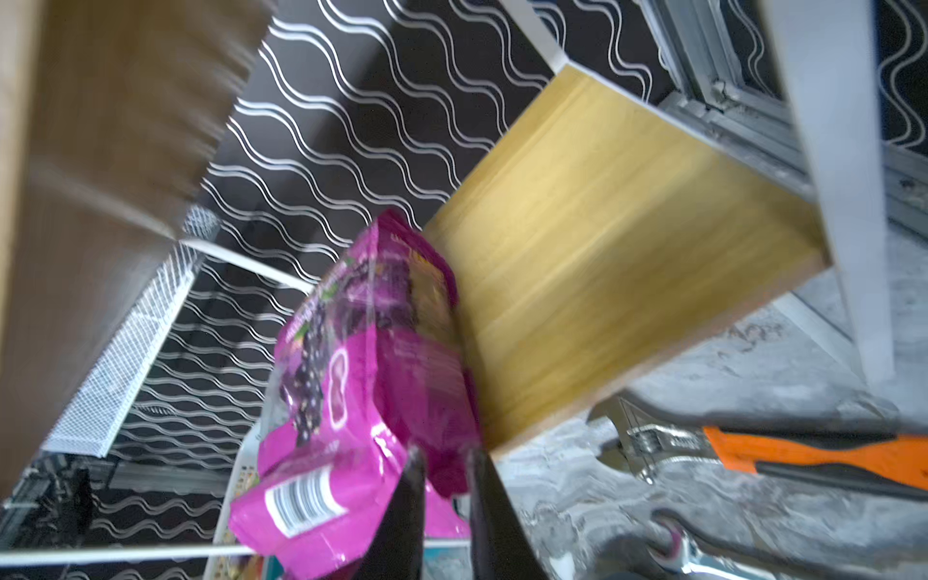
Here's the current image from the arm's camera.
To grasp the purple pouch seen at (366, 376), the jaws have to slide left.
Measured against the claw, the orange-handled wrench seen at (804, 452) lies right.
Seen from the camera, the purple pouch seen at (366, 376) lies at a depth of 0.14 m.
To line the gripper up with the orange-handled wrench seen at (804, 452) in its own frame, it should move 0.20 m right and 0.07 m down.
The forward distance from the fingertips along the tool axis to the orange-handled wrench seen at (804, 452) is 0.06 m.
